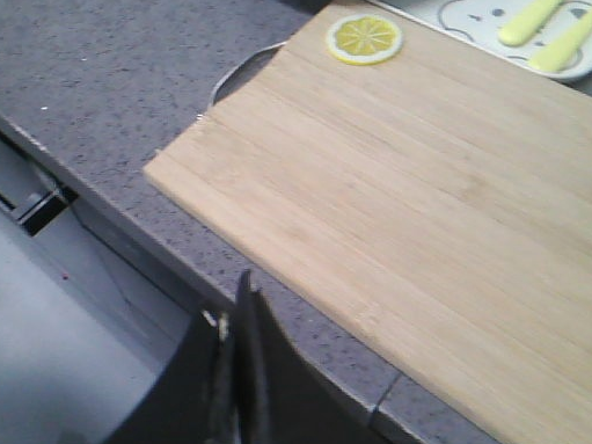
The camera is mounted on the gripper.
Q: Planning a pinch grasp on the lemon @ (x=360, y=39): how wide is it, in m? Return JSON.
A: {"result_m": 0.058}
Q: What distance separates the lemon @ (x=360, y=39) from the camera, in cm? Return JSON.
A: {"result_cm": 44.8}
